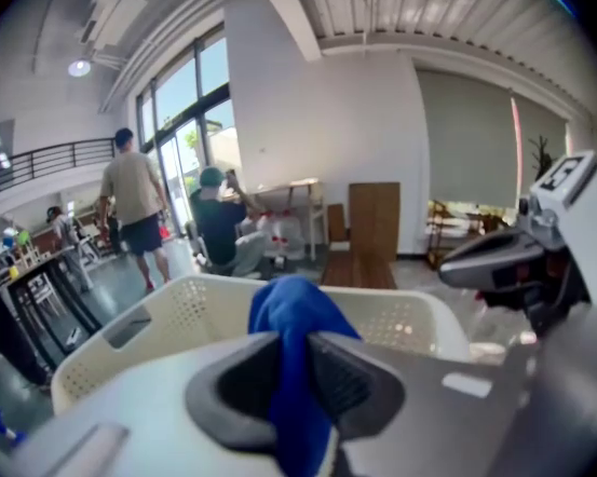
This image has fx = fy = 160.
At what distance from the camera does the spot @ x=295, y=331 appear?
Somewhere near 9.4 centimeters.
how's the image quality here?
It's a bit soft and hazy, with strong fisheye distortion and bright windows.
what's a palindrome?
It's a word or phrase that reads the same forwards and backwards, like "level".
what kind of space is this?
Large indoor room with tall windows
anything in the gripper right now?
Yes, a piece of blue fabric is pinched between the two black jaws.
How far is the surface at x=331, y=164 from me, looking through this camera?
The surface at x=331, y=164 sits about 185.8 centimeters away.
